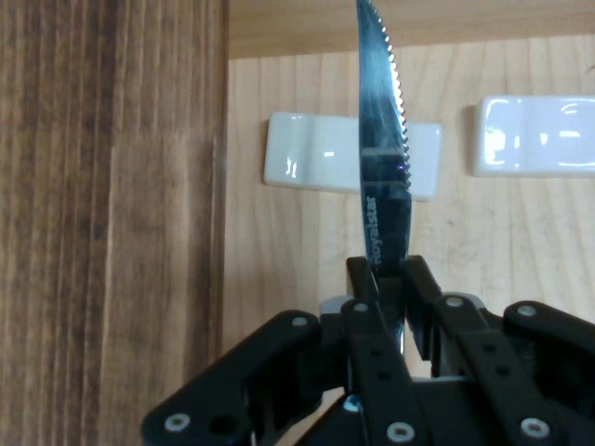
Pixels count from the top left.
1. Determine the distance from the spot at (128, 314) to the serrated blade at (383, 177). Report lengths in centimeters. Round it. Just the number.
13
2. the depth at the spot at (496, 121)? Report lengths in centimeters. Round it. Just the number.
32
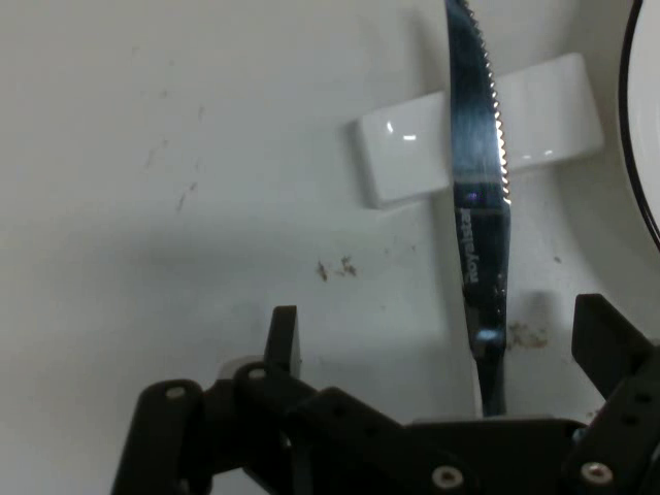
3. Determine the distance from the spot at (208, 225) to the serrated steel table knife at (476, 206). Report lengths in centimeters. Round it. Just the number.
9
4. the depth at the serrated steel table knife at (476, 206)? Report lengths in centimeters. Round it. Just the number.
20
